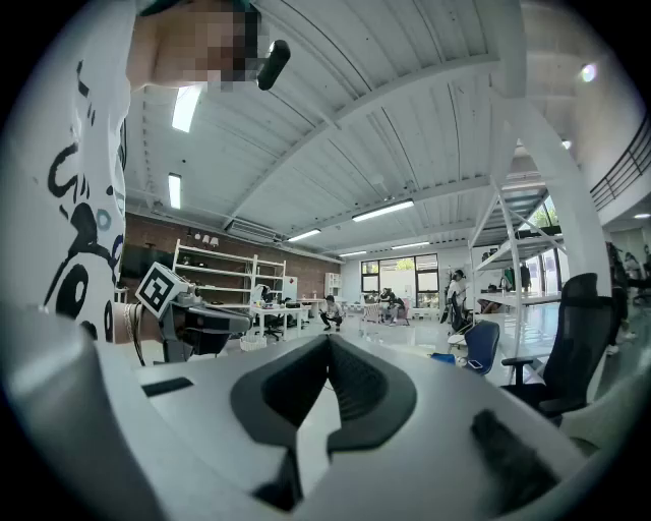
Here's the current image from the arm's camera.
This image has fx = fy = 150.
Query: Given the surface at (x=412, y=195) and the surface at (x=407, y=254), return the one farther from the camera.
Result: the surface at (x=407, y=254)
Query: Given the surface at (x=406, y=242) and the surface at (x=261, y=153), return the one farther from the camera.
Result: the surface at (x=406, y=242)
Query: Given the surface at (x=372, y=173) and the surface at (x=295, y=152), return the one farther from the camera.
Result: the surface at (x=372, y=173)
